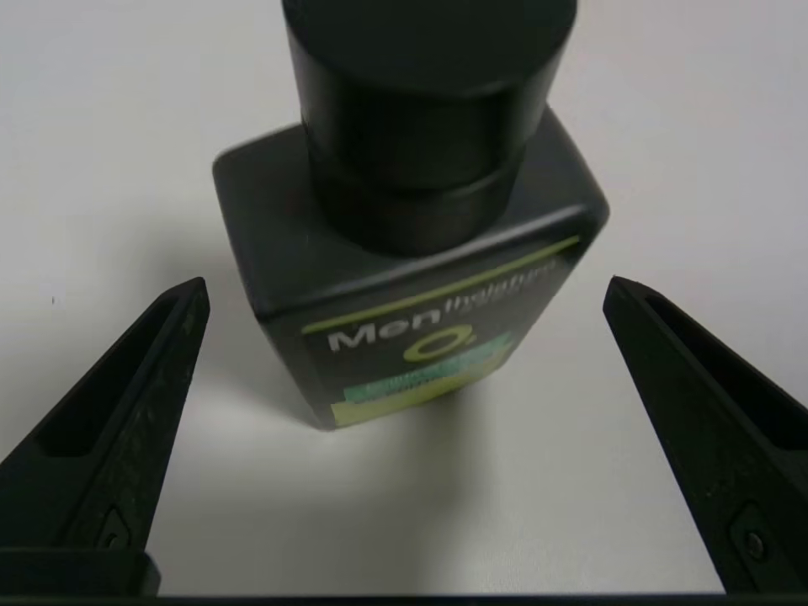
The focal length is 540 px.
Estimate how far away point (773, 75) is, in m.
0.225
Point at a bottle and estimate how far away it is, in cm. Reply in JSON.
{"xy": [416, 209], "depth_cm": 7.1}
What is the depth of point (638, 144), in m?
0.214
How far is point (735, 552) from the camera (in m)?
0.079
